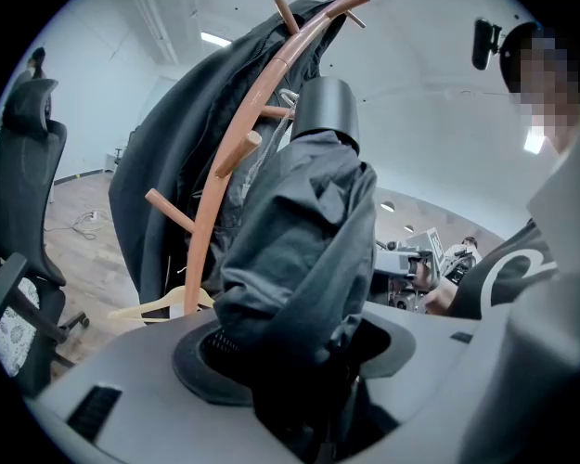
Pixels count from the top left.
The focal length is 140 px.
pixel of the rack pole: (235, 154)
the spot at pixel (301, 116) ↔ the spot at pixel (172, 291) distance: 0.401m
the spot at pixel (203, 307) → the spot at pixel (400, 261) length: 0.445m
